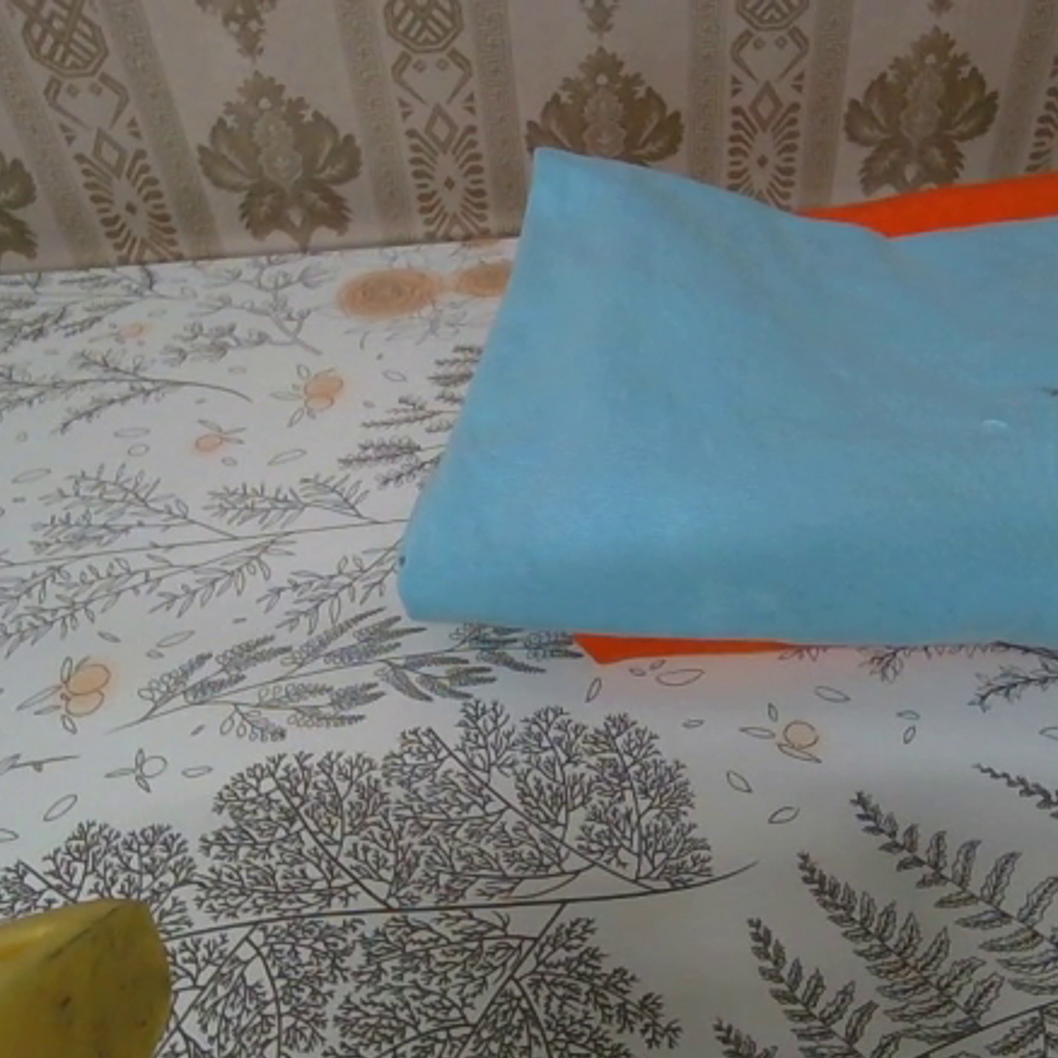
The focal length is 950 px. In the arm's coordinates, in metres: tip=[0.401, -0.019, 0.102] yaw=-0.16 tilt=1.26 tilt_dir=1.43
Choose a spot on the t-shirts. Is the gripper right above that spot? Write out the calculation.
T-shirts: pixel (882, 414)
Going straight down, the gripper lands: below the picture
Offset right in the picture ≈ 0.063 m
Offset up in the picture ≈ 0.155 m
Picture right, in the arm's axes = (cos(yaw), sin(yaw)) = (cos(-0.16), sin(-0.16)) = (0.987, -0.159)
Picture up, in the arm's axes = (-sin(yaw), cos(yaw)) = (0.159, 0.987)
Move = offset right × picture right + offset up × picture up = 0.063 × (0.987, -0.159) + 0.155 × (0.159, 0.987) = (0.087, 0.143) m
Target = tip + move = (0.401, -0.019) + (0.087, 0.143) = (0.488, 0.124) m
Distance to move = √(0.087² + 0.143²) = 0.167 m
Lined up (within 0.02 m)? 0.167 ≥ 0.02, so no
